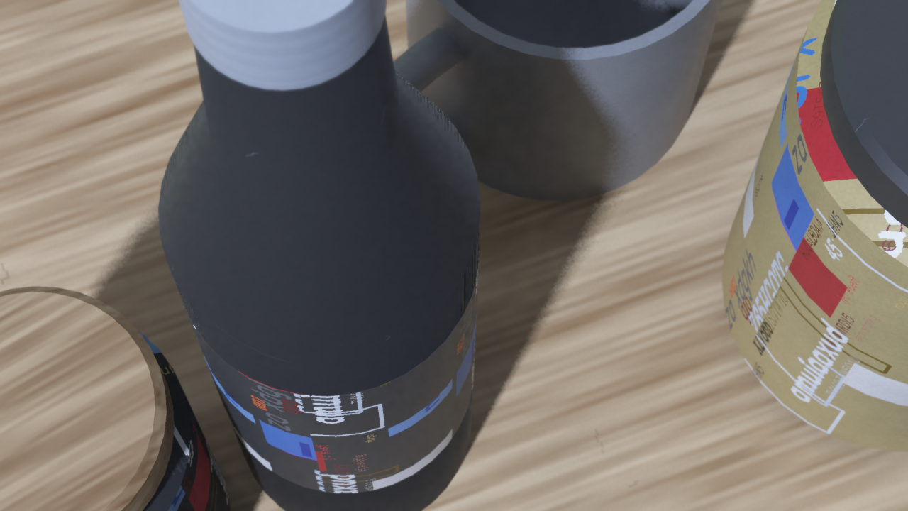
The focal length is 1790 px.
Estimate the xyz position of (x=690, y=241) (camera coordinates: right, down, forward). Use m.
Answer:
(0.063, -0.004, 0.479)

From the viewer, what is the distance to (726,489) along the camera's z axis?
0.454 meters

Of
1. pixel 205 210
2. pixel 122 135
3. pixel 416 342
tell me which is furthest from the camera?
pixel 122 135

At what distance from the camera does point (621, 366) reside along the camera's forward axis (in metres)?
0.466

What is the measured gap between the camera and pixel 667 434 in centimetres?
45.9

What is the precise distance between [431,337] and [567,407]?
13.2 cm

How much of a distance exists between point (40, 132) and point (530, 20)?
0.139 m

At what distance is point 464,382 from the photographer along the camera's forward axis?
39.4 centimetres

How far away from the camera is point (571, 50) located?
1.343 ft

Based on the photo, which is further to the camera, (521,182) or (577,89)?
(521,182)

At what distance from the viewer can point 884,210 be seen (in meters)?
0.353

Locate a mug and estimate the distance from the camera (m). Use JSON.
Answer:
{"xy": [560, 94], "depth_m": 0.425}

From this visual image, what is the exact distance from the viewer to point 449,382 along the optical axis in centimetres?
37.5

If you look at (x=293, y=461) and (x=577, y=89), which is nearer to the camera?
(x=293, y=461)

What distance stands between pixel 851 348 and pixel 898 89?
0.251ft

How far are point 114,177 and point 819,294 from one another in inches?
7.81

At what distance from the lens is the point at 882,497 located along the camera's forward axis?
453mm

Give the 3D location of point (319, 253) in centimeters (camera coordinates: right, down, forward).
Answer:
(-2.3, 0.0, 30.0)
